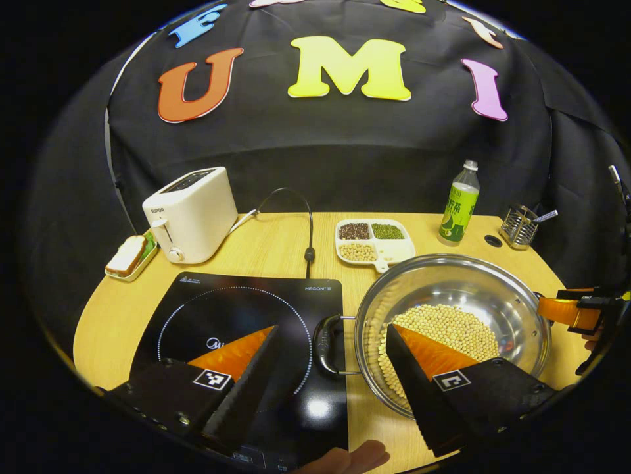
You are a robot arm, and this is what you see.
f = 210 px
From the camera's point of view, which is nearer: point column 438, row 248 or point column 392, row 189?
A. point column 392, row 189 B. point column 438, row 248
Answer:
B.
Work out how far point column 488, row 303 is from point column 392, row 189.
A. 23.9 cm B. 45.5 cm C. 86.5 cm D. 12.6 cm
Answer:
B.
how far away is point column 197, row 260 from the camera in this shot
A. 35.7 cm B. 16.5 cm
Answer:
A.
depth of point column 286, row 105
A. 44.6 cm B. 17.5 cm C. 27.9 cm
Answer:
A.
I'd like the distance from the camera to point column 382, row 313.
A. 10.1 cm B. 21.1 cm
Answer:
B.
